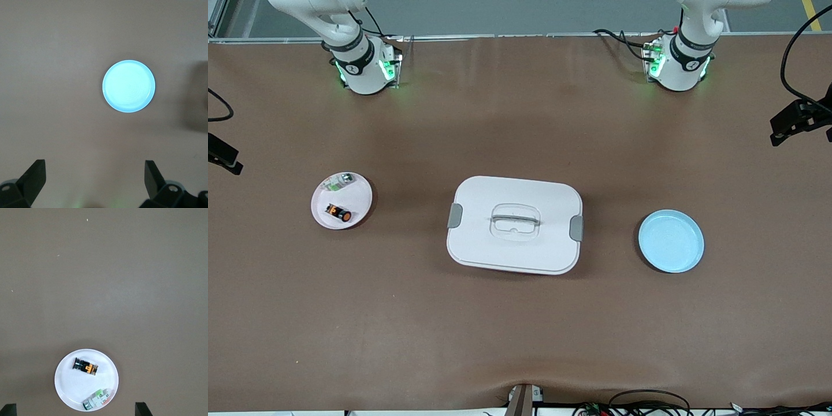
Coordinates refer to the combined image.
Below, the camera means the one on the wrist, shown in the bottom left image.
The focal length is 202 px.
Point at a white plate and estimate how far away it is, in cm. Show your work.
Pixel: (69, 384)
Opposite edges: (54, 380), (118, 380)
Size in the image = 118 - 54 = 64 px
Real size ≈ 18.6 cm
Distance from the camera = focal length × real size / size in the image = 202 × 18.6 / 64 = 58.7 cm
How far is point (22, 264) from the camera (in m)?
0.570
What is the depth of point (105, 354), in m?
0.572
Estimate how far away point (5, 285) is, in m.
0.574
